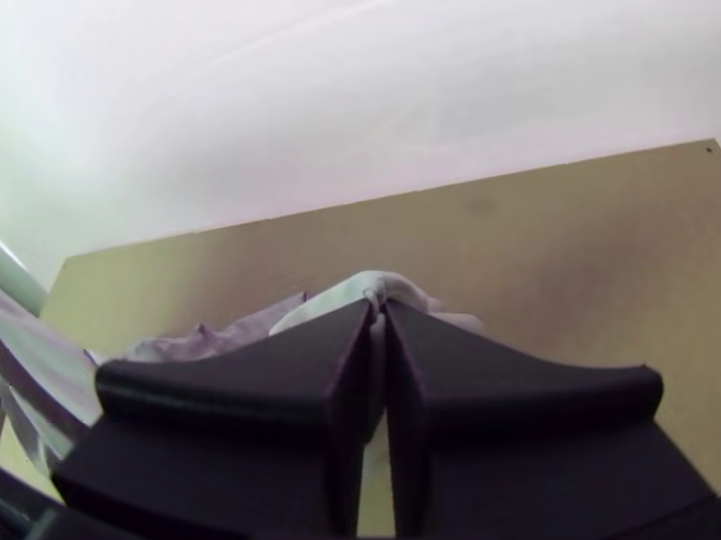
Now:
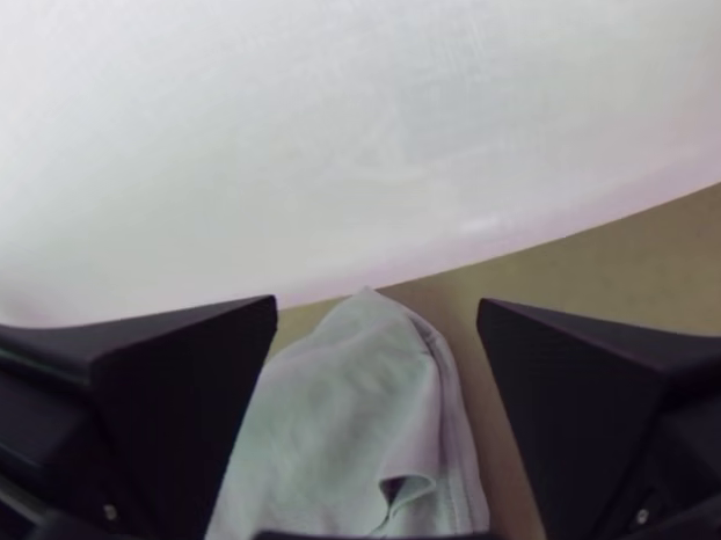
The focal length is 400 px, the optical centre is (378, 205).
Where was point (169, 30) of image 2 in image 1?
[378, 50]
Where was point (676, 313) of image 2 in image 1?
[595, 203]
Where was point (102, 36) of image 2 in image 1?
[339, 44]
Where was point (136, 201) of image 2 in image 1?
[328, 128]
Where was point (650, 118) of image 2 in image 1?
[598, 114]
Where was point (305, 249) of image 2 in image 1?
[417, 163]
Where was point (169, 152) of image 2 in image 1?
[360, 105]
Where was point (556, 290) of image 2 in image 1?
[540, 188]
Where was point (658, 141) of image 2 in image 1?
[604, 127]
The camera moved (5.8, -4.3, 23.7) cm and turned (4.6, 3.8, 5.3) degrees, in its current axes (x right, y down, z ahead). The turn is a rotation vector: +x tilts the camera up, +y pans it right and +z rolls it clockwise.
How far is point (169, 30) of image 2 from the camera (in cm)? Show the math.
Match in image 1: (378, 50)
Lens distortion: too large to triangulate
Depth by eye ~ 15.3 cm
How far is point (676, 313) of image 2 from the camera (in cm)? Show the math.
Match in image 1: (595, 203)
Lens distortion: too large to triangulate
Depth by eye ~ 14.4 cm
